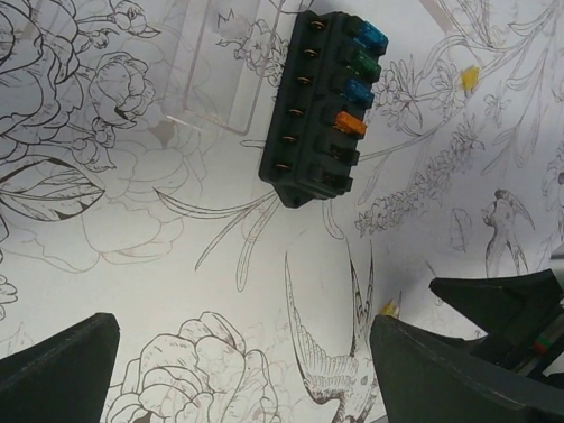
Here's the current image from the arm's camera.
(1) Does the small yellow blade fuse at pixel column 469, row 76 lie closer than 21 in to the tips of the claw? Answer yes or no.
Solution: yes
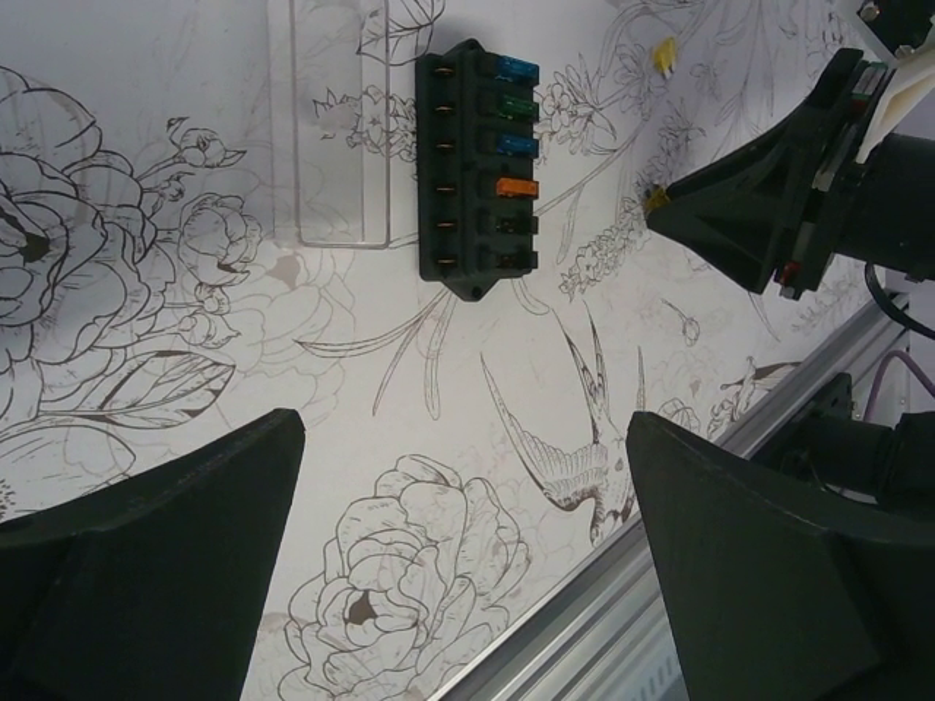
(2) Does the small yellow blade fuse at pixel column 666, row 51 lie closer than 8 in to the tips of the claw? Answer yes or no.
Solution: no
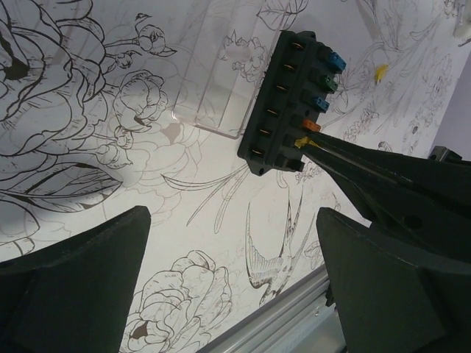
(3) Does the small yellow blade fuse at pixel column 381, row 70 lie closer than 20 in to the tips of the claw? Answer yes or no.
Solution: yes
